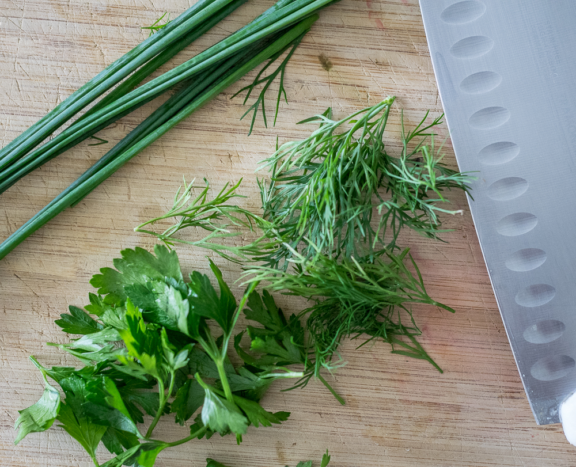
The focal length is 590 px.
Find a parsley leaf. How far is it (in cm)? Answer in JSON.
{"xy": [39, 413], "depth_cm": 20.3}
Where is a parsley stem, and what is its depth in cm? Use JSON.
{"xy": [162, 402], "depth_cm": 18.8}
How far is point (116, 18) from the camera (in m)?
0.211
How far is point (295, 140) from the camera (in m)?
0.209
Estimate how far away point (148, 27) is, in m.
0.203
